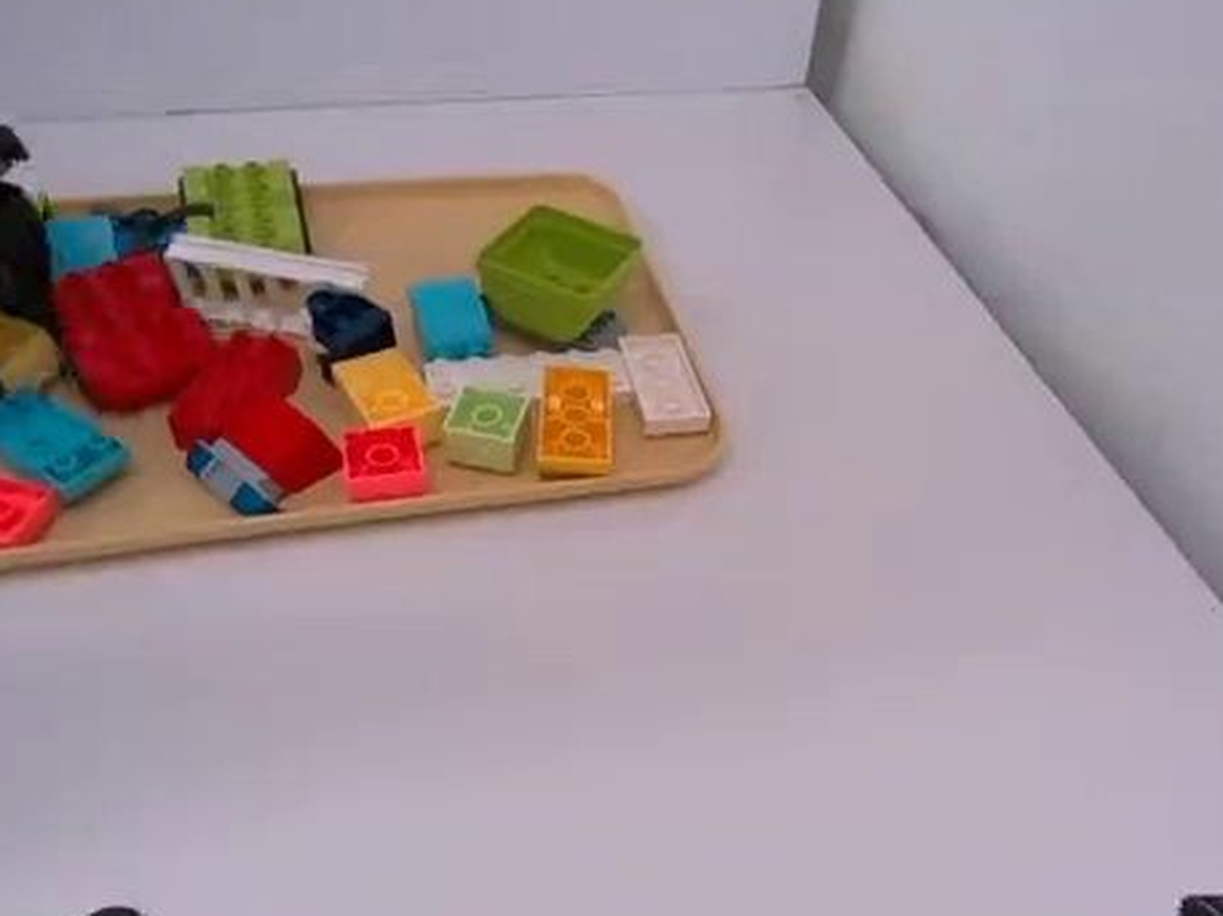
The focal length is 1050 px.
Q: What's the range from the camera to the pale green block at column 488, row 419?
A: I'd estimate 18.4 in.
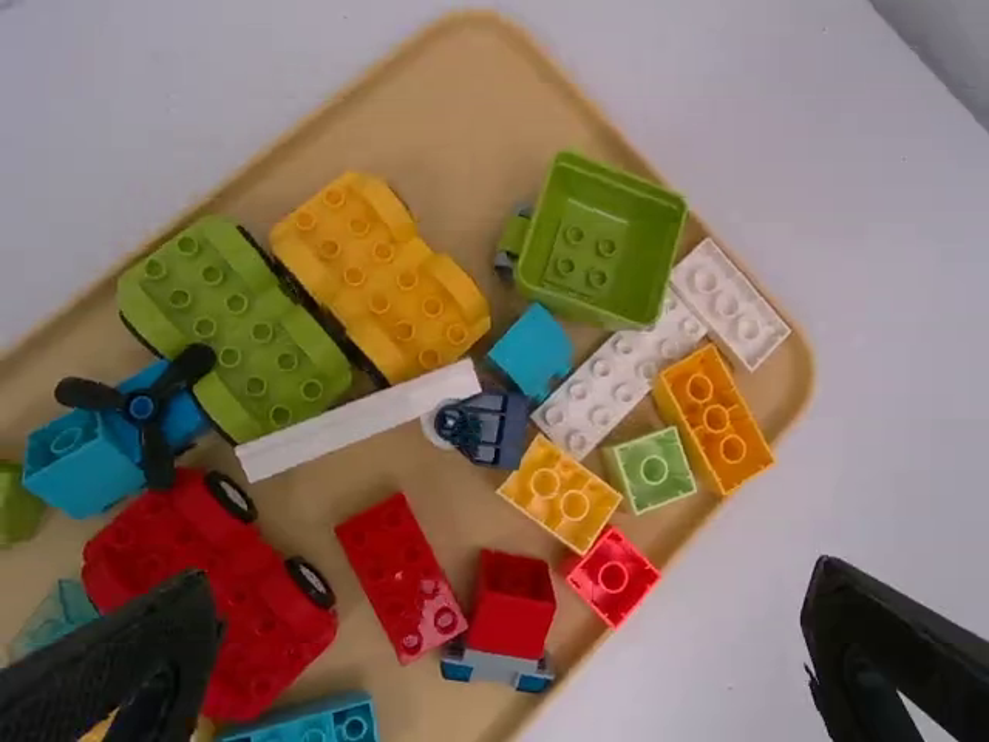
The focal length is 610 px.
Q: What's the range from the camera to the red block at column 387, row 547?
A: I'd estimate 9.9 in.
